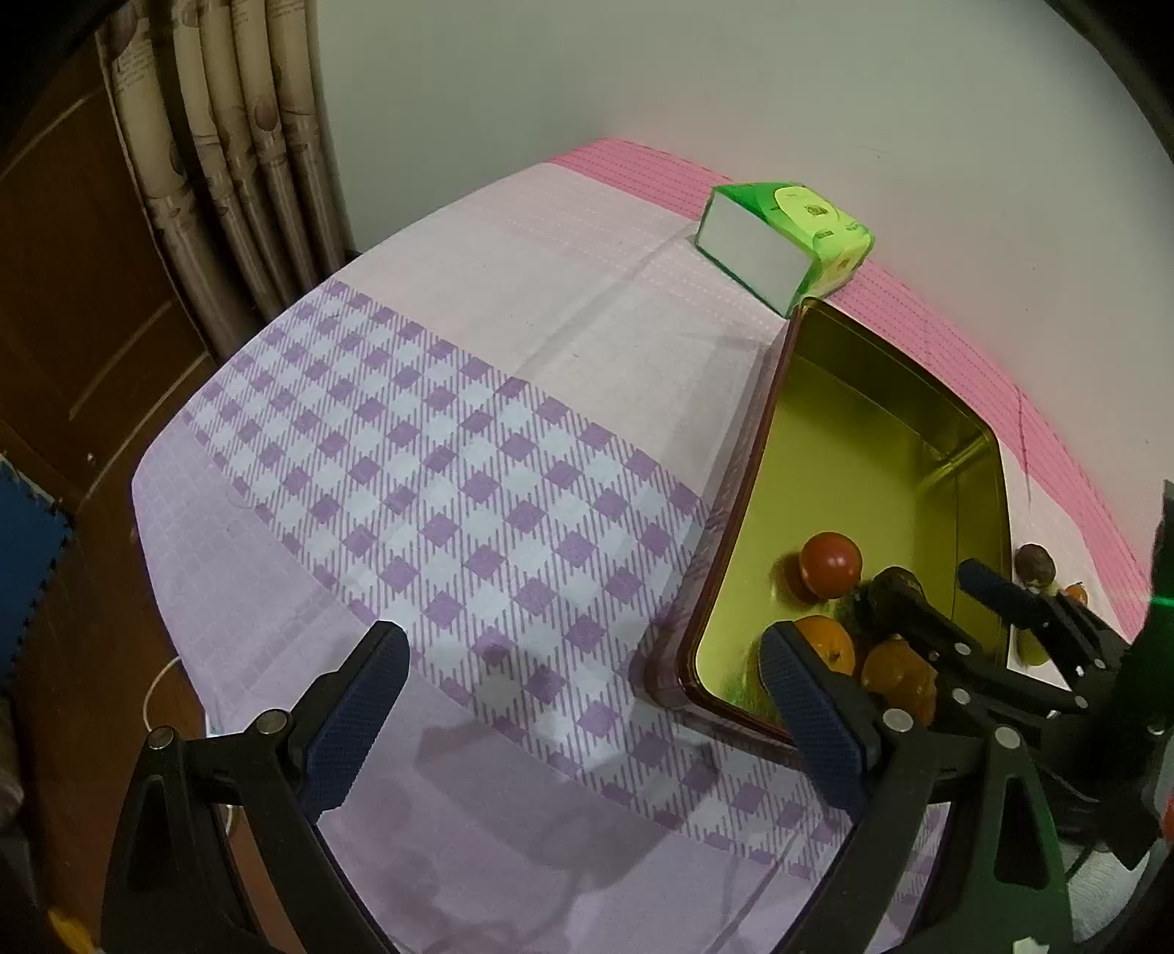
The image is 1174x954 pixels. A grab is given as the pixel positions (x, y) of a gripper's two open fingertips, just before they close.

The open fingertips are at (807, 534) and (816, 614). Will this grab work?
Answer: Yes

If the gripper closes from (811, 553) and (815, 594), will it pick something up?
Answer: No

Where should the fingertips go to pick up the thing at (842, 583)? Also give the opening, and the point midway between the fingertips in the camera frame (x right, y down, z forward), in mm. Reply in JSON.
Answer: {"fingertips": [[797, 637], [834, 517]], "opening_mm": 70, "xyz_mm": [114, 36, 196]}

